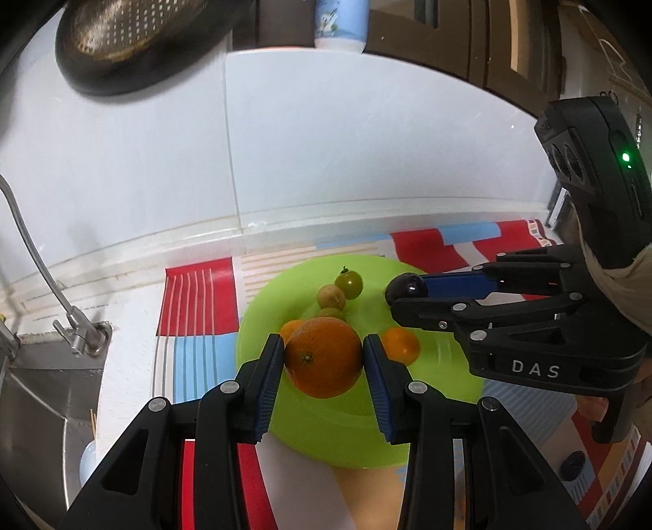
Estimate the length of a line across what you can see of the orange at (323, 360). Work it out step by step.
True span: about 4.0 cm
Edge pixels: (323, 316), (323, 398)
Apparent span = 398 - 316 = 82 px
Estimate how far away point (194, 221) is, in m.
0.256
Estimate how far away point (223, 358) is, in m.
0.199
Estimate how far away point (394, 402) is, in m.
0.073
